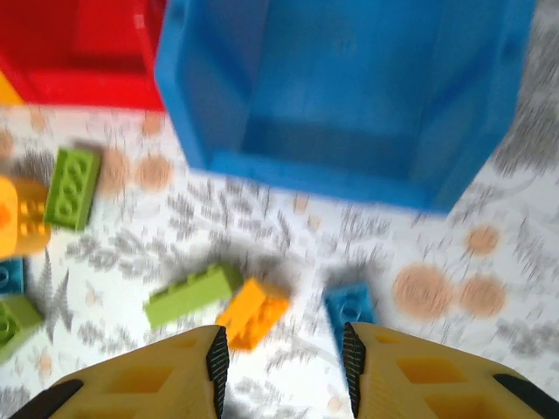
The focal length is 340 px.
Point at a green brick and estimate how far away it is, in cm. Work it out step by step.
Location: (76, 169)
Edge pixels: (63, 227), (81, 150)
Size in pixels = sqrt((81 - 63)^2 + (227 - 150)^2) = 79 px
Physical size ≈ 6.3 cm
Depth = focal length * physical size / size in pixels = 340 * 6.3 / 79 = 27.1 cm
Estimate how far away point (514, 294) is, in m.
0.231
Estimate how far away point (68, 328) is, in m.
0.278
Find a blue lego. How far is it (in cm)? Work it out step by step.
Location: (348, 303)
Edge pixels: (331, 324), (375, 312)
Size in pixels = sqrt((375 - 331)^2 + (324 - 312)^2) = 46 px
Physical size ≈ 3.0 cm
Depth = focal length * physical size / size in pixels = 340 * 3.0 / 46 = 22.2 cm
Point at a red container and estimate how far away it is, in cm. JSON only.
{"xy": [71, 51], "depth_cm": 27.9}
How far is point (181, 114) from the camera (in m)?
0.169
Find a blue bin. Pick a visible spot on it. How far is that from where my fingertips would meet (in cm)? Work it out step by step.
Where the fingertips would meet: pixel (286, 339), depth ≈ 9.3 cm
Blue bin: pixel (381, 100), depth ≈ 24.4 cm
Ahead = object depth - fingertip depth = 24.4 - 9.3 = 15.1 cm
Right of the fingertips ≈ 7.0 cm
Down from the fingertips ≈ -11.4 cm
Total distance = sqrt(ahead^2 + right^2 + down^2) = sqrt(15.1^2 + 7.0^2 + (-11.4)^2) = 20.2 cm
